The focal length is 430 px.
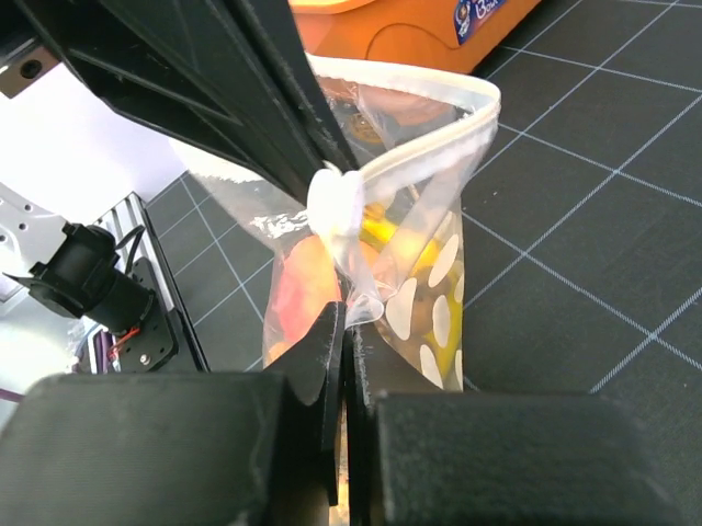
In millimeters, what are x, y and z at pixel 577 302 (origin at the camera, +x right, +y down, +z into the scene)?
(166, 30, 314)

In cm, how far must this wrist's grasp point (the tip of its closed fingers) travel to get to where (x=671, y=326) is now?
25.0

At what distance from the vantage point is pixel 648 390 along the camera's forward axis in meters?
0.265

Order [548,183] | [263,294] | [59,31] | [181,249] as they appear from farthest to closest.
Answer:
[181,249], [263,294], [548,183], [59,31]

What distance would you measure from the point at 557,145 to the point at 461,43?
154 mm

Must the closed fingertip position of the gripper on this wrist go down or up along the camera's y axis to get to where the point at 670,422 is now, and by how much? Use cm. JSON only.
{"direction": "down", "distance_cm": 7.7}

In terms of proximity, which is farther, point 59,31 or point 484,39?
point 484,39

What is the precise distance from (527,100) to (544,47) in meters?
0.092

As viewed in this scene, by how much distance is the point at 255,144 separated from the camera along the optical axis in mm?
118

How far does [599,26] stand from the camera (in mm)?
475

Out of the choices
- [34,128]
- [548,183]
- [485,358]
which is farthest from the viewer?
[34,128]

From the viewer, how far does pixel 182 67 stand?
0.095 meters

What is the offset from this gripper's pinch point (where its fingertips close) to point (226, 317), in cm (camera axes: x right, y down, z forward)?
(-13.5, 4.2, 31.9)

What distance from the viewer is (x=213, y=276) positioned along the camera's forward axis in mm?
519

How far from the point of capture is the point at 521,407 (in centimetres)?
3.3

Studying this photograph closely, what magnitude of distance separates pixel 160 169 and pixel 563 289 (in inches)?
26.87

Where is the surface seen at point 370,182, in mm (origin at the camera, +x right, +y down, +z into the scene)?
(5, -21, 115)

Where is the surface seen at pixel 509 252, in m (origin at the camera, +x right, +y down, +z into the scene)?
(0.133, -0.008, 0.363)

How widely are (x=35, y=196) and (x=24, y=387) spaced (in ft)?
1.011

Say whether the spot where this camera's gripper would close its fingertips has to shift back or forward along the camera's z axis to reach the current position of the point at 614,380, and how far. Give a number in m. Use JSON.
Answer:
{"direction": "forward", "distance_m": 0.126}

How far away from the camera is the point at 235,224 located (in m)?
0.563

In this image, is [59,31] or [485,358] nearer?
[59,31]

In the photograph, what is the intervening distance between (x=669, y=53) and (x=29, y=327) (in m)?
0.883

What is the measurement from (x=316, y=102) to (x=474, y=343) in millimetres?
269

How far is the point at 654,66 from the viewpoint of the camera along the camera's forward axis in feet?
1.344

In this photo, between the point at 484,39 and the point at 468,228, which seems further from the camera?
the point at 484,39

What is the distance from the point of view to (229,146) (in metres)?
0.127
